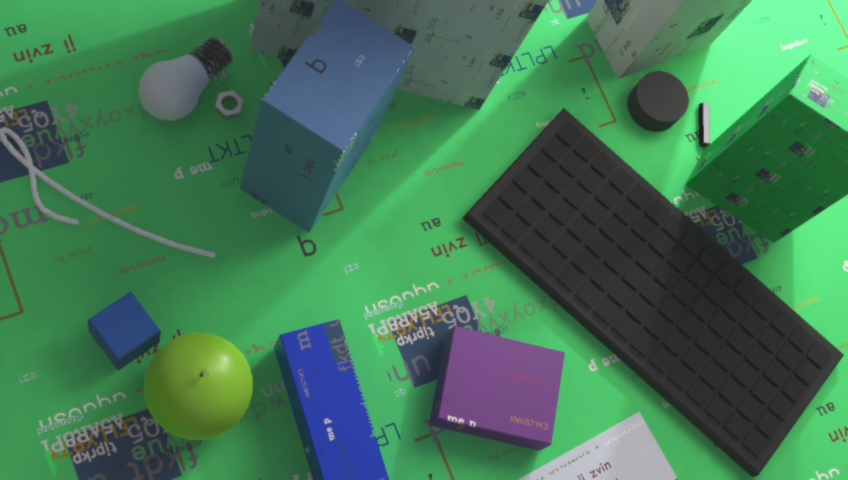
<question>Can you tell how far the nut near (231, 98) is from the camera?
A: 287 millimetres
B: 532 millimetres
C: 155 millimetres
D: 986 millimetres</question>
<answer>D</answer>
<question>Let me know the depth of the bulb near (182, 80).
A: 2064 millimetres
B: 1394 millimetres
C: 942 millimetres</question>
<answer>C</answer>
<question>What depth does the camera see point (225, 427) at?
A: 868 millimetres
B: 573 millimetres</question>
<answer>A</answer>
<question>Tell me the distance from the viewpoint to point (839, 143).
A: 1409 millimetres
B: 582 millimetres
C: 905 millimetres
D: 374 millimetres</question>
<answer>C</answer>
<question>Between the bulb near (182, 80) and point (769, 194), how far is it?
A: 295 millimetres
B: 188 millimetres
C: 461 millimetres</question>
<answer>C</answer>
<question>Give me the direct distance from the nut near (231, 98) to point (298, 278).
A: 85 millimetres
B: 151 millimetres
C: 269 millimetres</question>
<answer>B</answer>
